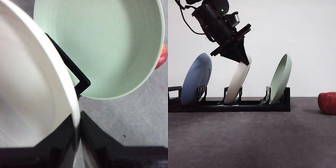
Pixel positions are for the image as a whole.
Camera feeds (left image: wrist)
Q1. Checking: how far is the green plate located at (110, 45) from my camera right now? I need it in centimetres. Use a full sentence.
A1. The green plate located at (110, 45) is at a depth of 22.2 centimeters.

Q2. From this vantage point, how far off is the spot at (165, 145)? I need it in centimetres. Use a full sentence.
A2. The spot at (165, 145) lies at roughly 32.8 centimeters from the camera.

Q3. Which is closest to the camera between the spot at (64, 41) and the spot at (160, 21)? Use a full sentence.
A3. Of the spot at (64, 41) and the spot at (160, 21), the camera is closer to the spot at (160, 21).

